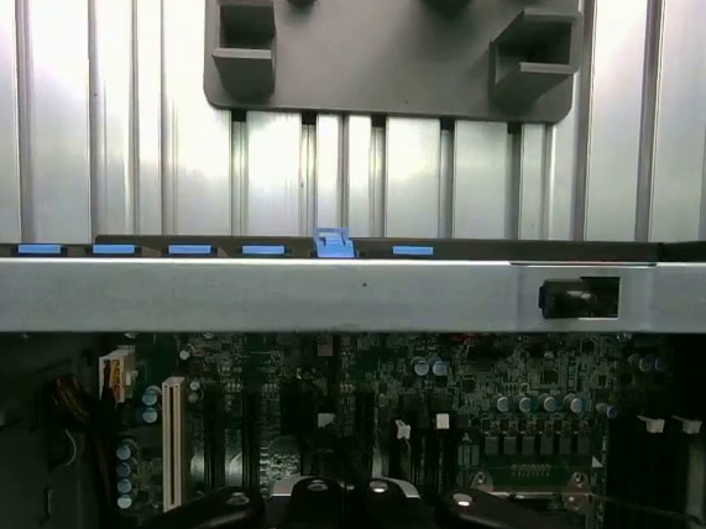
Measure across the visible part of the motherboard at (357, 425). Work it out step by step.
Real size ≈ 27.1 cm
Edge pixels: (118, 420), (607, 431)
Size in pixels = √((607 - 118)² + (431 - 420)²) = 489 px
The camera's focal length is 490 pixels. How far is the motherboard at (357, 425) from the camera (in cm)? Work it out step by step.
Distance = focal length × real size / size in pixels = 490 × 27.1 / 489 = 27.2 cm
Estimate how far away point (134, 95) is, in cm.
26.9
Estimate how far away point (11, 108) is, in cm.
26.7
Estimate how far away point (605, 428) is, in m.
0.27
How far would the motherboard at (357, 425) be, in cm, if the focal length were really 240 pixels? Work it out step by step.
Distance = focal length × real size / size in pixels = 240 × 27.1 / 489 = 13.3 cm
